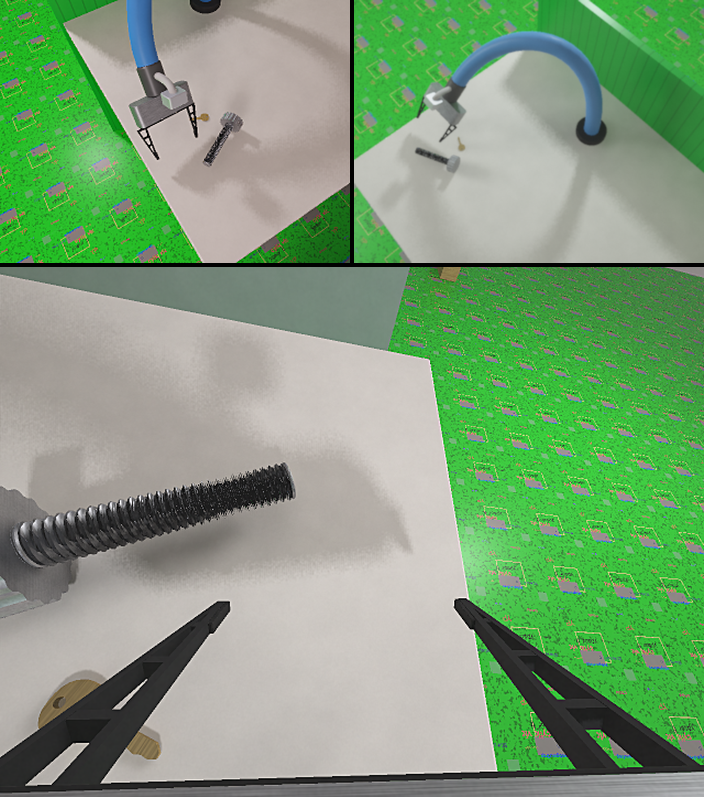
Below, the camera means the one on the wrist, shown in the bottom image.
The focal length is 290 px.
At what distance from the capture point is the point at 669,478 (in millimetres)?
1448

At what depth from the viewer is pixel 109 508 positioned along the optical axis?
0.380ft

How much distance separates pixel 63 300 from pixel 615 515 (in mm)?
1717

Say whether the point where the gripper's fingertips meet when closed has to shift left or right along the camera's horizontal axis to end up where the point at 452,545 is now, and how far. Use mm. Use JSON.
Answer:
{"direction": "right", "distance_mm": 65}

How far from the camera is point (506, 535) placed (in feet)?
3.600

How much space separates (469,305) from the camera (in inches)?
79.38

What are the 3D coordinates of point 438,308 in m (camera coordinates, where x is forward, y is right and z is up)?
(1.917, 0.576, 1.487)

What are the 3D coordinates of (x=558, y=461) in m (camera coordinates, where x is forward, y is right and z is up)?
(1.366, 0.987, 0.338)

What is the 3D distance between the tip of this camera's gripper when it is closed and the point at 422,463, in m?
0.126

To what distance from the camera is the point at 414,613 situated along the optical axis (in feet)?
0.497

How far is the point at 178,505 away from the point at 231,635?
0.063 m

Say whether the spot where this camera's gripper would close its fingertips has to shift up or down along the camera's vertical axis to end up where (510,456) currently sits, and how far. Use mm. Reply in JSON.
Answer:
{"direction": "up", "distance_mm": 377}

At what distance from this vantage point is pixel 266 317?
0.511 m

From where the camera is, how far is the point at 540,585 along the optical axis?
3.336ft

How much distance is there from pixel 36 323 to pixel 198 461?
0.574 feet

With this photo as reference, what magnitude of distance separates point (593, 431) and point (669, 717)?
4.347 ft

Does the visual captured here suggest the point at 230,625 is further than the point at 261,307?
No

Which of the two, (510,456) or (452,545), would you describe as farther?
(510,456)

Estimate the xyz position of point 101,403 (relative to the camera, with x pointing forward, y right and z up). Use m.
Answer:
(0.182, -0.160, 0.081)

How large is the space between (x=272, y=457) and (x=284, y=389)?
0.226 feet

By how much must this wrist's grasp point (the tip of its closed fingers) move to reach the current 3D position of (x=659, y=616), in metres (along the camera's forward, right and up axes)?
(0.917, 1.116, -0.274)

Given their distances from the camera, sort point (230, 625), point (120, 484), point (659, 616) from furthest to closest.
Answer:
point (659, 616) → point (120, 484) → point (230, 625)

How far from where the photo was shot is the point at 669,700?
2.939 ft

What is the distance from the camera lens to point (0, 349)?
0.189m

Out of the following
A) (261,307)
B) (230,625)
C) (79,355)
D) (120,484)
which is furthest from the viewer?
(261,307)

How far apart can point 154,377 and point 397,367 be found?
7.50 inches

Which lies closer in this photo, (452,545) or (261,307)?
(452,545)
